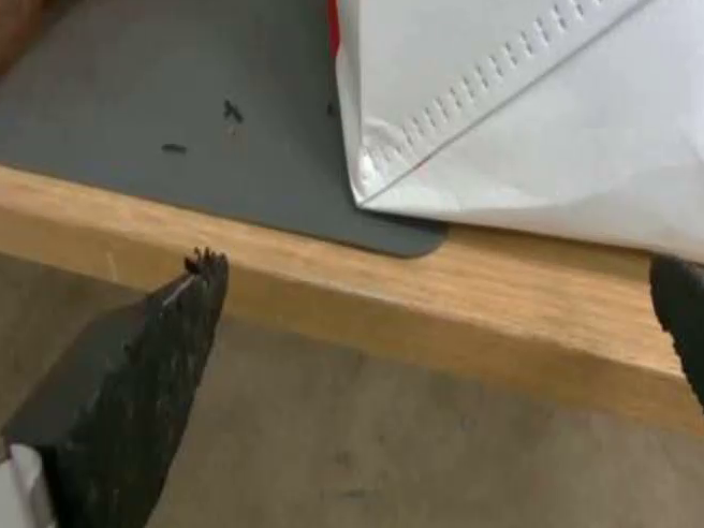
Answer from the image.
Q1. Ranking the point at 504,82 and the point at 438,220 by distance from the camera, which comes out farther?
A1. the point at 438,220

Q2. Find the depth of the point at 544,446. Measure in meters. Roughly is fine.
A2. 0.97 meters

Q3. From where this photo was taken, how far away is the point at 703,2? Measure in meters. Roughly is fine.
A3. 0.12 meters

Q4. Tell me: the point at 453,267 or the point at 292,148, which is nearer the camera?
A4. the point at 453,267

